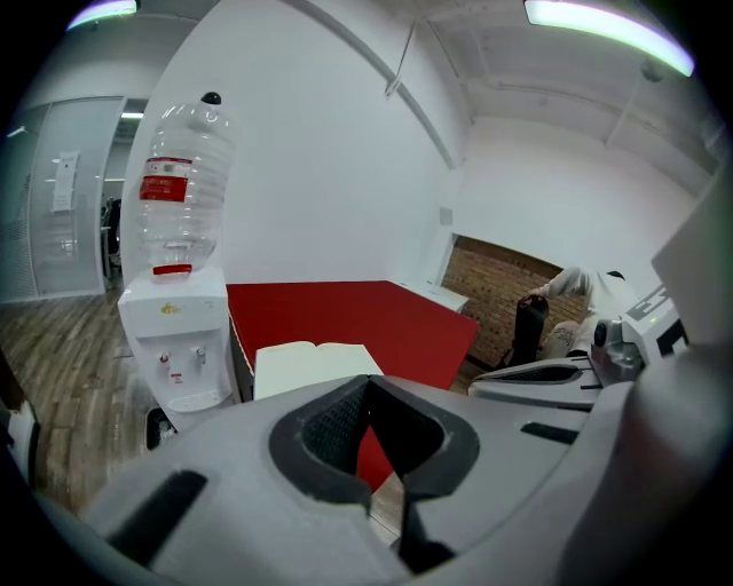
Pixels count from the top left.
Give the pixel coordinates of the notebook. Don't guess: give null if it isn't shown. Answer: 313,364
